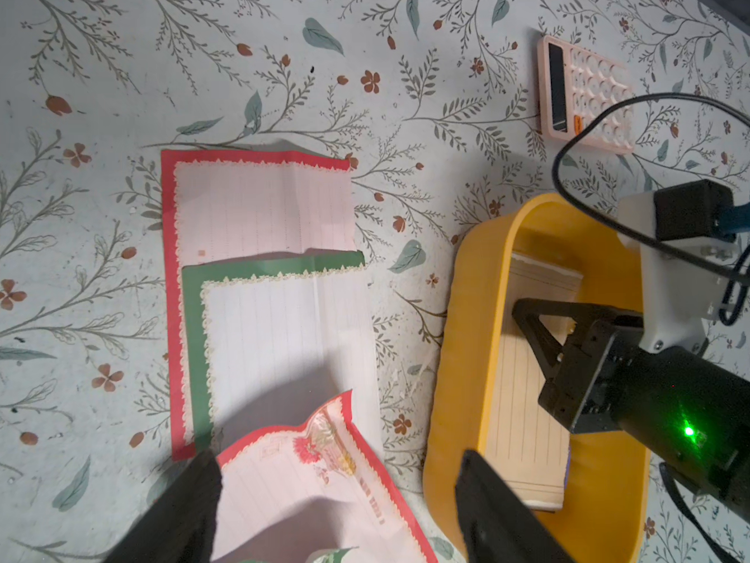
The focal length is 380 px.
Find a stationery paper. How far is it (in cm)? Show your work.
Pixel: (275, 317)
Edge pixels: (187, 364), (374, 349)
Apparent size = √((374 − 187)² + (364 − 349)²) = 188 px
Real size ≈ 12.1 cm
Distance = focal length × real size ÷ apparent size = 380 × 12.1 ÷ 188 = 24.5 cm
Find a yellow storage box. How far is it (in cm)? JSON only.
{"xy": [551, 233], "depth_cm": 29.5}
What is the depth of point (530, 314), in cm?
28.2
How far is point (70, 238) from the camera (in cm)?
20.0
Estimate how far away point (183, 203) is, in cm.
22.0
